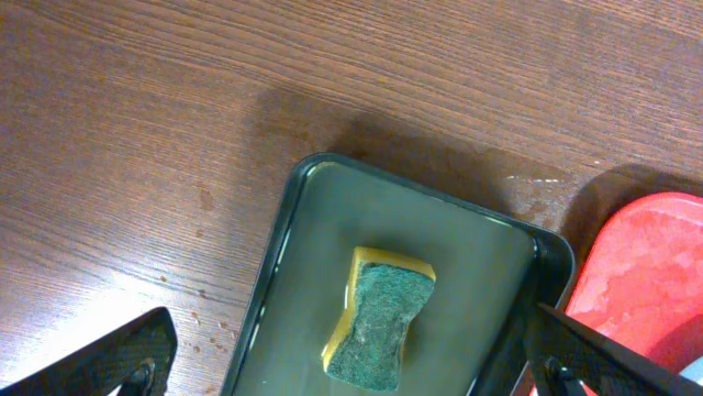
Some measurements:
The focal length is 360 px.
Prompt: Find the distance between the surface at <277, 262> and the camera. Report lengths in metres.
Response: Looks like 0.264 m.

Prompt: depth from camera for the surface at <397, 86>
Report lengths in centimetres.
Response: That's 24.3 cm.

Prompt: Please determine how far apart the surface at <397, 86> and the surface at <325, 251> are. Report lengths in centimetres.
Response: It's about 12.7 cm.

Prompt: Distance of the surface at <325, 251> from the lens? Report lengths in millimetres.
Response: The surface at <325, 251> sits about 263 mm away.

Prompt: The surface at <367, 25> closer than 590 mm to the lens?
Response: yes

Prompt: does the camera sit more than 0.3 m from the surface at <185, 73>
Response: no

